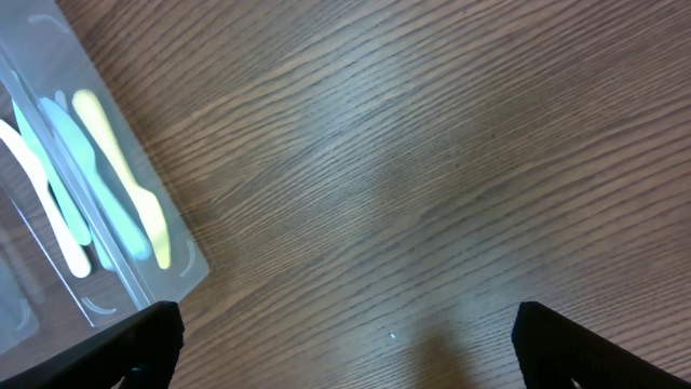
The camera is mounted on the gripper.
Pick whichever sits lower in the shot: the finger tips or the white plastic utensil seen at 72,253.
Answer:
The finger tips
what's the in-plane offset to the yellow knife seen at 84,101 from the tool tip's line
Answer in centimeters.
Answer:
Left: 22.9 centimetres, up: 1.8 centimetres
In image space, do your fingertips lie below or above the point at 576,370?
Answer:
Above
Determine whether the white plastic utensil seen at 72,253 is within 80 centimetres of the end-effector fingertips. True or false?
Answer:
True
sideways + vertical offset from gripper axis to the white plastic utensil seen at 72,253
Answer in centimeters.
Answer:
Left: 26.9 centimetres, down: 12.7 centimetres
